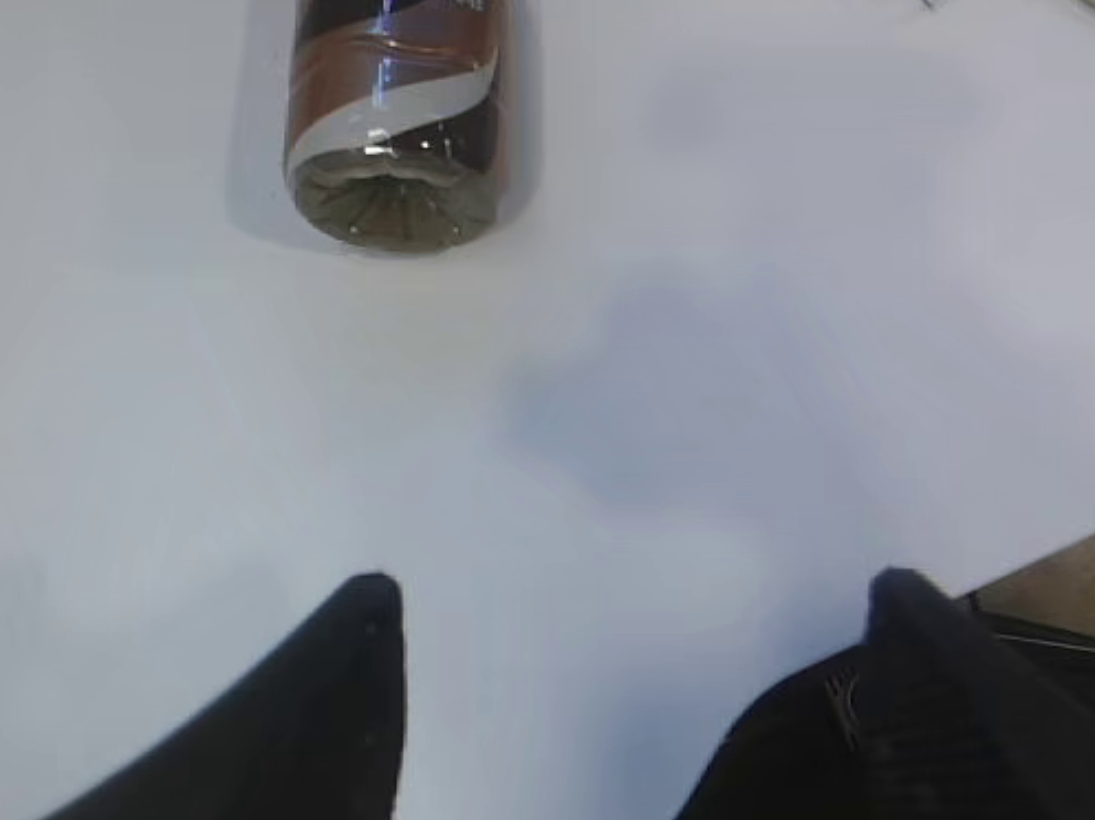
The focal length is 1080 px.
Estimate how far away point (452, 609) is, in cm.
29.5
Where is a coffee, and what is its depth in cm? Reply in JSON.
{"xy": [395, 56], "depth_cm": 26.8}
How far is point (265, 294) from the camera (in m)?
0.311
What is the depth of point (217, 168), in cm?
31.9
